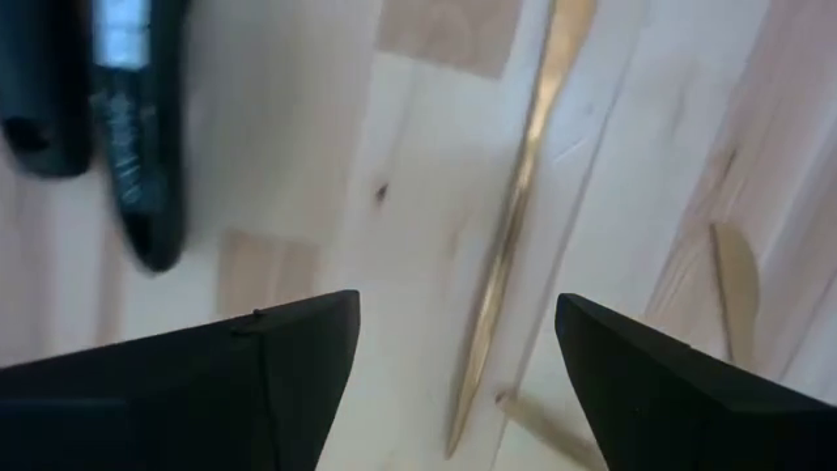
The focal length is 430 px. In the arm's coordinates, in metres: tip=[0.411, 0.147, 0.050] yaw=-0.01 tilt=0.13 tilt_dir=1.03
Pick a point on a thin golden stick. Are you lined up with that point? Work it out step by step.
Thin golden stick: pixel (504, 249)
Where the gripper would land: (436, 248)
Gap right in the picture ≈ 0.027 m
Gap up in the picture ≈ -0.001 m
Picture right, in the arm's axes = (cos(yaw), sin(yaw)) = (cos(-0.01), sin(-0.01)) = (1.000, -0.010)
Picture up, in the arm's axes = (-sin(yaw), cos(yaw)) = (0.010, 1.000)
Move = gap right * picture right + gap up * picture up = 0.027 * (1.000, -0.010) + (-0.001) * (0.010, 1.000) = (0.027, -0.001) m
Goal = tip + move = (0.411, 0.147) + (0.027, -0.001) = (0.438, 0.146) m
Distance to move = sqrt(0.027^2 + (-0.001)^2) = 0.027 m
Lined up (within 0.02 m)? 0.027 >= 0.02, so no
